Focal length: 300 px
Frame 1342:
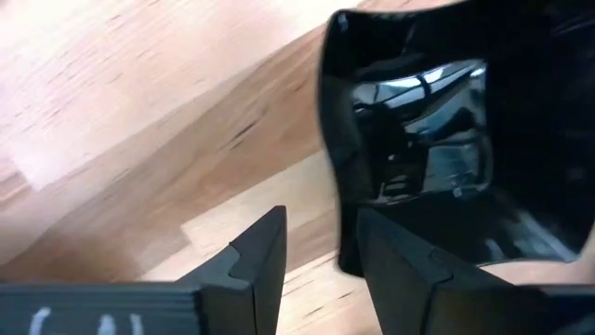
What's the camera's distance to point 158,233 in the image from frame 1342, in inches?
Around 5.4 inches.
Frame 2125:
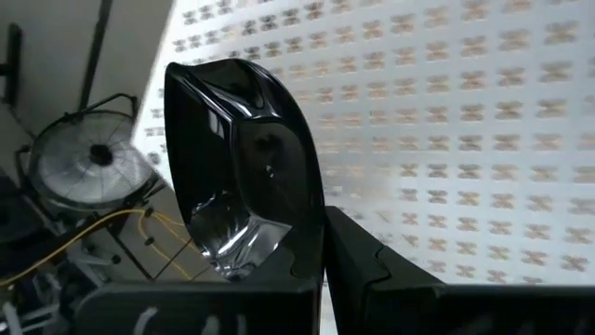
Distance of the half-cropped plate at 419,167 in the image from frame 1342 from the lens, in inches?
Maybe 5.1 inches.
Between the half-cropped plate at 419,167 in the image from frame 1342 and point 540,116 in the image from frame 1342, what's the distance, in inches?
About 2.1 inches, straight-line.
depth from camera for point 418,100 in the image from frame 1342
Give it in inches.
The depth is 4.9 inches.
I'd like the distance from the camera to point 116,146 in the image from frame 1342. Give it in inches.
Close to 5.0 inches.
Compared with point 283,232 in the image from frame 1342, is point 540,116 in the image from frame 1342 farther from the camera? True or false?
True.
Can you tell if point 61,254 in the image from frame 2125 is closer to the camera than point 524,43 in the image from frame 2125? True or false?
False.
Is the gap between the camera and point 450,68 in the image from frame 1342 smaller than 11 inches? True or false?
True.
